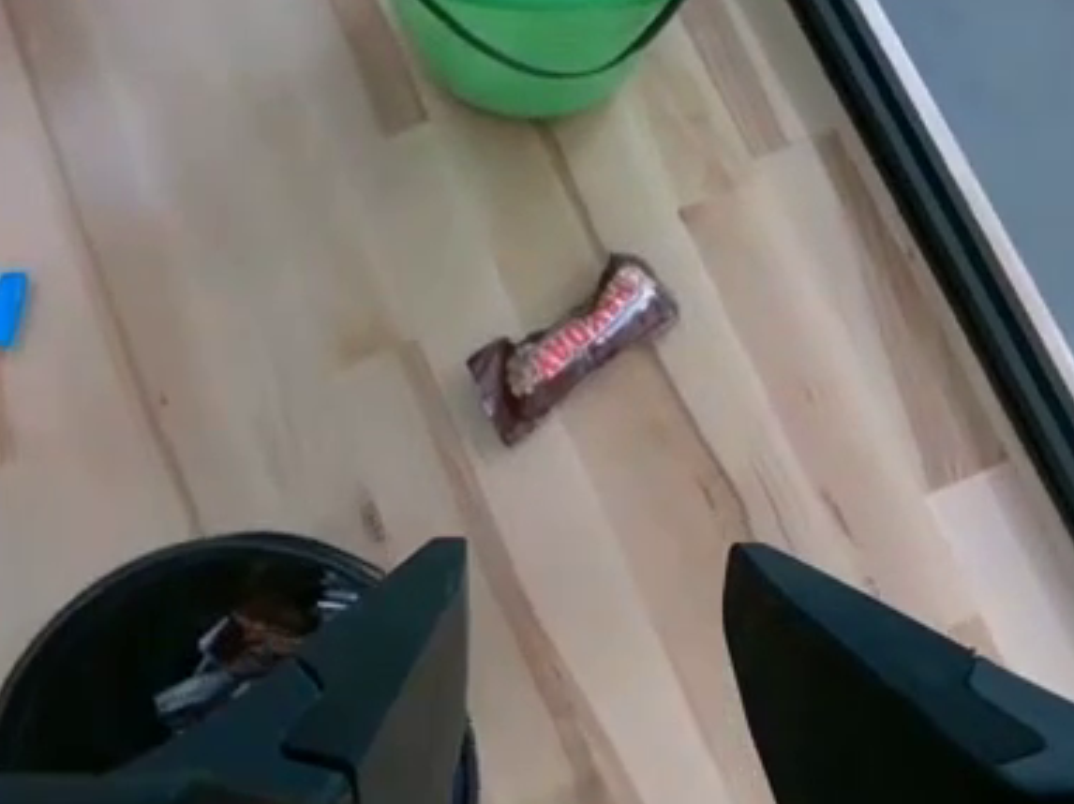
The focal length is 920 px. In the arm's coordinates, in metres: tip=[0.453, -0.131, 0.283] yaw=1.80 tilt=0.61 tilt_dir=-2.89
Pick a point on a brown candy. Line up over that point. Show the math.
Brown candy: pixel (572, 347)
Going straight down, the gripper lands at: (576, 649)
Offset right in the picture ~ -0.001 m
Offset up in the picture ~ 0.122 m
Picture right, in the arm's axes = (cos(yaw), sin(yaw)) = (cos(1.80), sin(1.80)) = (-0.227, 0.974)
Picture up, in the arm's axes = (-sin(yaw), cos(yaw)) = (-0.974, -0.227)
Move = offset right * picture right + offset up * picture up = -0.001 * (-0.227, 0.974) + 0.122 * (-0.974, -0.227) = (-0.119, -0.029) m
New position = tip + move = (0.453, -0.131) + (-0.119, -0.029) = (0.334, -0.160) m
Length of the move = sqrt((-0.119)**2 + (-0.029)**2) = 0.122 m
Lined up before the move (within 0.02 m)? 0.122 >= 0.02, so no
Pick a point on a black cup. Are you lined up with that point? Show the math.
Black cup: pixel (181, 670)
Going straight down, the gripper lands at: (576, 649)
Offset right in the picture ~ -0.152 m
Offset up in the picture ~ -0.010 m
Picture right, in the arm's axes = (cos(yaw), sin(yaw)) = (cos(1.80), sin(1.80)) = (-0.227, 0.974)
Picture up, in the arm's axes = (-sin(yaw), cos(yaw)) = (-0.974, -0.227)
Move = offset right * picture right + offset up * picture up = -0.152 * (-0.227, 0.974) + (-0.010) * (-0.974, -0.227) = (0.044, -0.146) m
New position = tip + move = (0.453, -0.131) + (0.044, -0.146) = (0.497, -0.277) m
Length of the move = sqrt(0.044**2 + (-0.146)**2) = 0.152 m
Lined up (within 0.02 m)? 0.152 >= 0.02, so no
